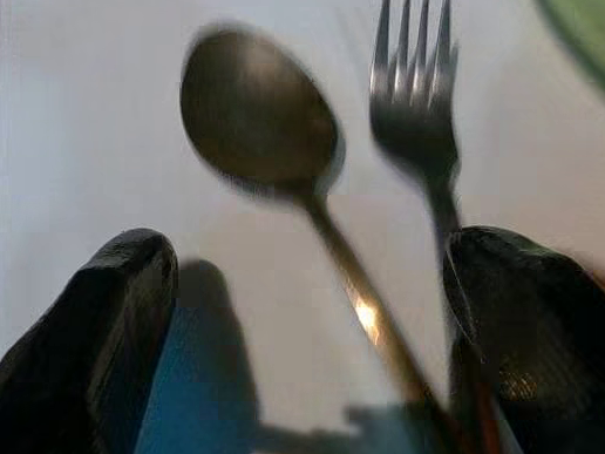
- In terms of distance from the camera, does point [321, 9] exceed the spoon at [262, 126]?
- Yes
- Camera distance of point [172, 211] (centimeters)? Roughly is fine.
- Roughly 12 centimeters from the viewpoint.
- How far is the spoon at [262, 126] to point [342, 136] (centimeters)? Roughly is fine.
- Somewhere around 2 centimeters.
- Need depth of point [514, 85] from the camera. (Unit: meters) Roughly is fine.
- Its depth is about 0.14 meters.
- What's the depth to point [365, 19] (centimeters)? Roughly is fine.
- Roughly 15 centimeters.
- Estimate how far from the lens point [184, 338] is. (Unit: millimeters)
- Depth: 104 millimeters.
